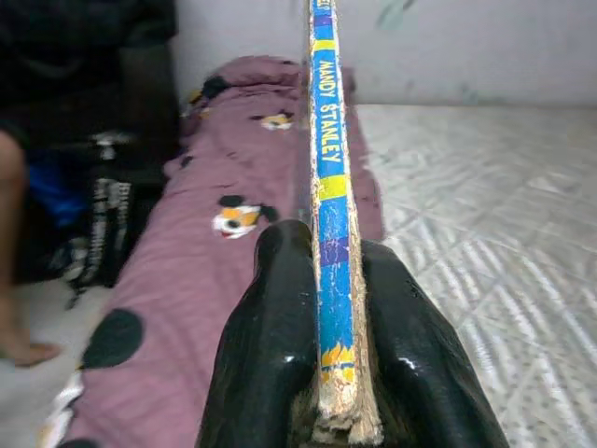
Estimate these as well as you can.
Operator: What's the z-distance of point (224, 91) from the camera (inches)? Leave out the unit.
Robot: 47.3
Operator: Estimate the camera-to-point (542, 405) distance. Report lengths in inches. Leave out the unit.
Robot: 17.6
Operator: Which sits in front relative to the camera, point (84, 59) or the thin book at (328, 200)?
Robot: thin book at (328, 200)
